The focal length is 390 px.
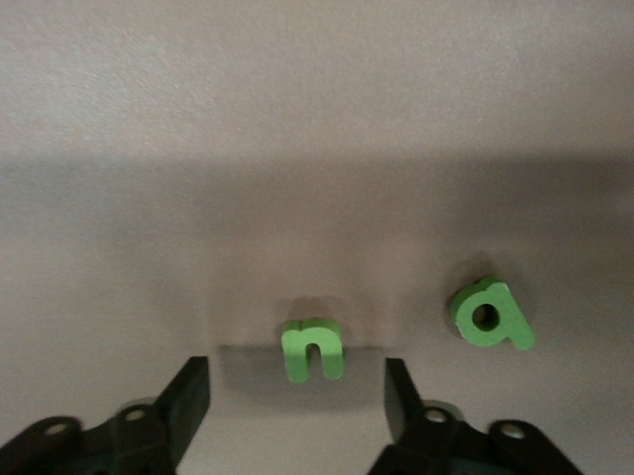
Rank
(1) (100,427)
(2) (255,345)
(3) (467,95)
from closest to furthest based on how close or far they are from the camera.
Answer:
(1) (100,427), (3) (467,95), (2) (255,345)

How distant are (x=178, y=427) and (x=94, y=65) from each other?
126mm

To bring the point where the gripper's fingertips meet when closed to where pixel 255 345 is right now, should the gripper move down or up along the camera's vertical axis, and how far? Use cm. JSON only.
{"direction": "up", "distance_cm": 1.9}

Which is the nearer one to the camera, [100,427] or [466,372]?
[100,427]

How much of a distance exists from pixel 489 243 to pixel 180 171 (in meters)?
0.120

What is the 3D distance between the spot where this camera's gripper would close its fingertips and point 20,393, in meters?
0.121

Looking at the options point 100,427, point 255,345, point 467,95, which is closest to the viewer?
point 100,427

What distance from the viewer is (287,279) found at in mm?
152

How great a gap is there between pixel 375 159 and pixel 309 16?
53 millimetres

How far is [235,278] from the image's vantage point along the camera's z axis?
15.2 cm

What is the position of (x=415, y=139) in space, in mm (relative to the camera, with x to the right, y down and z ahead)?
(34, -37, 138)

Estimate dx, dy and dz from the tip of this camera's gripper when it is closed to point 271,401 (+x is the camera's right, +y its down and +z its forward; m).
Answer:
(-0.011, 0.007, 0.002)

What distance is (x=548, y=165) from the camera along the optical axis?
140mm

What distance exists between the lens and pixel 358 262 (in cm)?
15.0

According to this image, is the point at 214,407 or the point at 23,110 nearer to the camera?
the point at 23,110

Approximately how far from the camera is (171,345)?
0.525ft

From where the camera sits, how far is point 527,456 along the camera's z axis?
9.2 centimetres

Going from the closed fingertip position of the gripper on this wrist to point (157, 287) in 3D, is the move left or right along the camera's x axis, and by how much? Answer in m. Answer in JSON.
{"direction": "left", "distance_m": 0.055}

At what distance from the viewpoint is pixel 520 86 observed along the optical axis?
13.3 cm

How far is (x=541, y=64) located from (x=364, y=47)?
0.203 feet

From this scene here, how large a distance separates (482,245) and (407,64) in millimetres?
73

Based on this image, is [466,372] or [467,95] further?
[466,372]

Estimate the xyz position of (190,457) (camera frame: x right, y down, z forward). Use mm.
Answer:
(-59, 99, 175)

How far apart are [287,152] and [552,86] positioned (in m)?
0.096

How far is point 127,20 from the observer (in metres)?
0.129

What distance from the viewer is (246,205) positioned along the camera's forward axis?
0.475 feet

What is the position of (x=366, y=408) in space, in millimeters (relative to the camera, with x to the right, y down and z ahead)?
(20, 73, 167)
